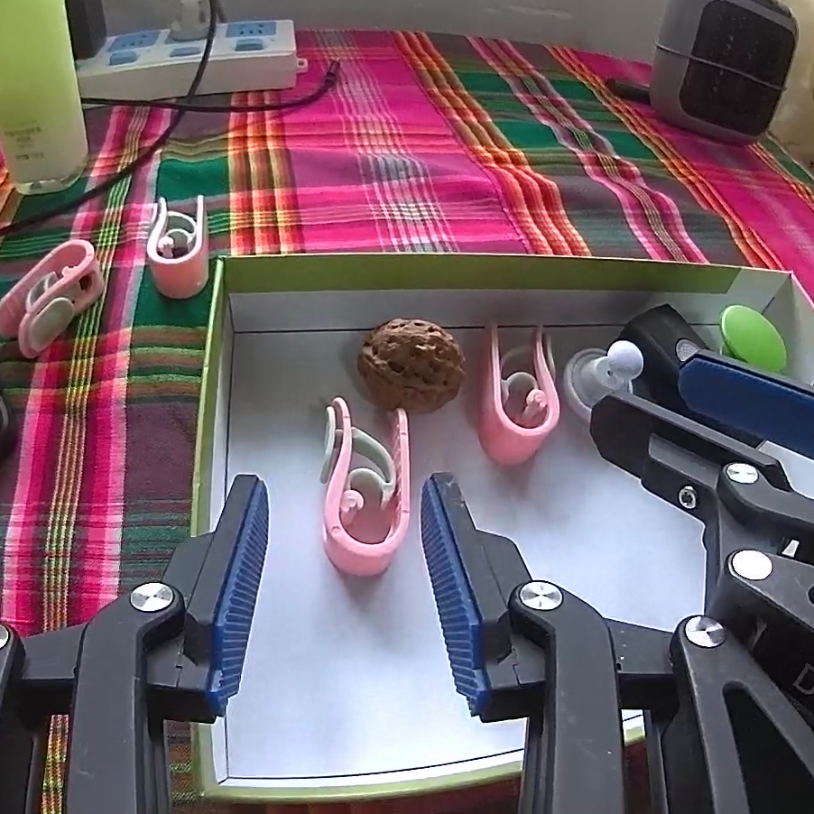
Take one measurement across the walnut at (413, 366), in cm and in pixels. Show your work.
True span ≈ 3.1 cm
Edge pixels: (356, 364), (463, 369)
Apparent span = sqrt((463 - 356)^2 + (369 - 364)^2) = 107 px
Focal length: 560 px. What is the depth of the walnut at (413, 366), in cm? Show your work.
Distance from the camera = focal length * true span / apparent span = 560 * 3.1 / 107 = 16.2 cm
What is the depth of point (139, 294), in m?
0.201
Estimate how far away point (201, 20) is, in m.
0.312
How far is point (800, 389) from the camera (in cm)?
11.0
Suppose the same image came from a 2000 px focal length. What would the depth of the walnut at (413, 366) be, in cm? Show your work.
Distance from the camera = focal length * true span / apparent span = 2000 * 3.1 / 107 = 57.9 cm
